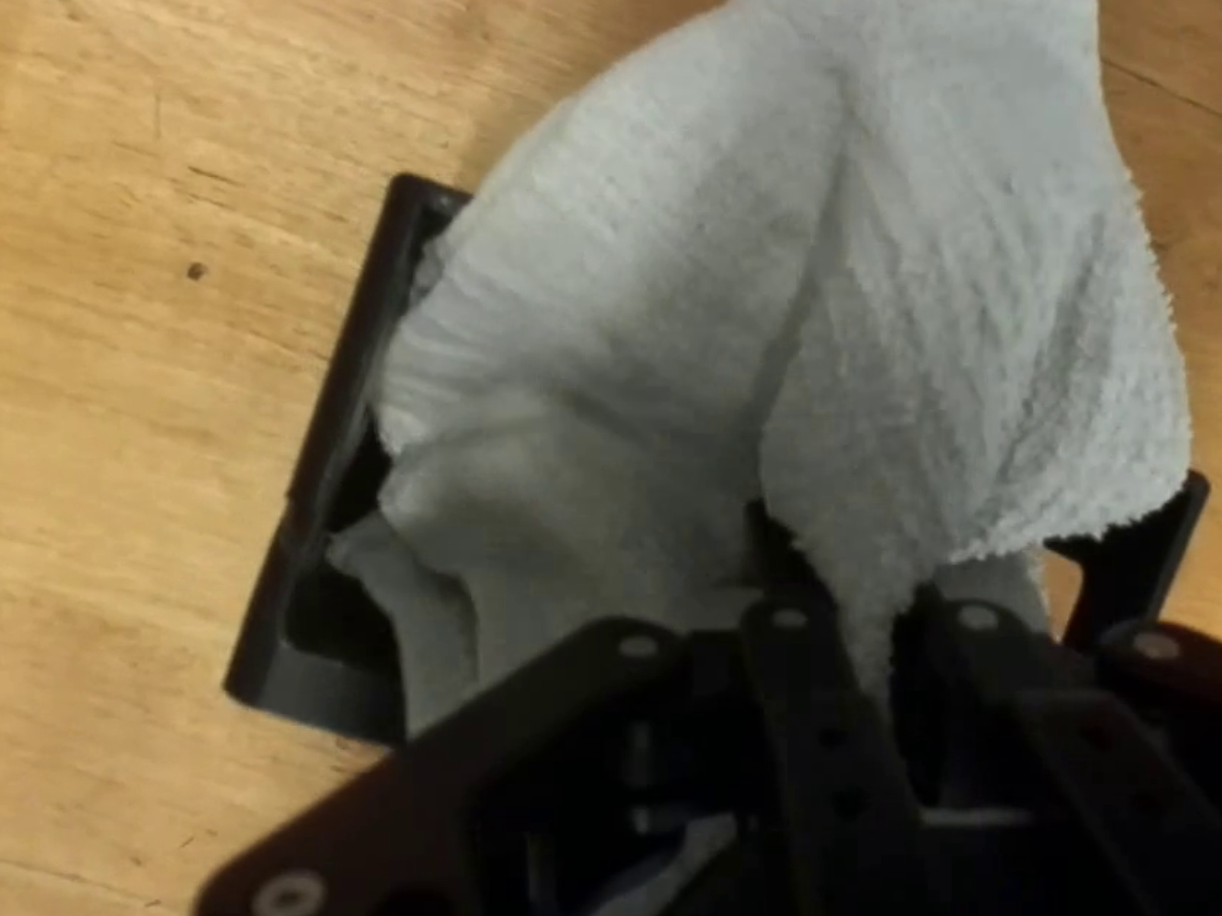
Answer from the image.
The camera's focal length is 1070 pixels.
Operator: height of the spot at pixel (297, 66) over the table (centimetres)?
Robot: 0.0 cm
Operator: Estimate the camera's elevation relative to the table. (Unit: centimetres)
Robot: 28.5 cm
